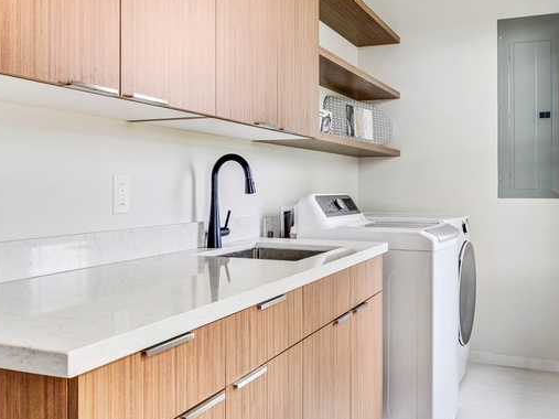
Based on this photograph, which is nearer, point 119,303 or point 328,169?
point 119,303

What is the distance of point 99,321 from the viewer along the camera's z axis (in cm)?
101

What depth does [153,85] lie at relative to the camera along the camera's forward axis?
4.73 feet

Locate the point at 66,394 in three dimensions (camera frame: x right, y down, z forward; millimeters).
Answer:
(-311, 270, 854)

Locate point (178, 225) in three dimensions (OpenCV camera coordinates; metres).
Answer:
(-0.36, 0.06, 2.11)

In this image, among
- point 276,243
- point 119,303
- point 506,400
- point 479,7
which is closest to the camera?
point 119,303

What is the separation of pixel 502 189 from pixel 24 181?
10.0ft

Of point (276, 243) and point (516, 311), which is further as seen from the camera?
point (516, 311)

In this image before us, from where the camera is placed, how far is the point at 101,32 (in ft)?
4.15

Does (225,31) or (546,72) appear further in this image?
(546,72)

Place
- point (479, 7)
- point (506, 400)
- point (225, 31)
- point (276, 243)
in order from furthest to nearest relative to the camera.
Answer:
point (479, 7) > point (506, 400) > point (276, 243) > point (225, 31)

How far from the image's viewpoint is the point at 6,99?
1.40 m

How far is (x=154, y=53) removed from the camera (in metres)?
1.44

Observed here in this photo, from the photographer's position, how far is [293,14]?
89.1 inches

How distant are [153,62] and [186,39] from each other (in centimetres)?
18

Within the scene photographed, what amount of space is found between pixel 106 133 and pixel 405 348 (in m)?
1.60

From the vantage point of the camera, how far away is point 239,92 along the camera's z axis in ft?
6.15

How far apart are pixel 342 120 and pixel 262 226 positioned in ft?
2.60

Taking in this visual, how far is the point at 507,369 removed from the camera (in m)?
3.71

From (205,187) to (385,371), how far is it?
1.16 meters

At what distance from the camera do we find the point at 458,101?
3.86 m

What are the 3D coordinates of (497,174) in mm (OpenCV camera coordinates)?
(1380, -219, 3766)

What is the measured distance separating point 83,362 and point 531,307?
135 inches
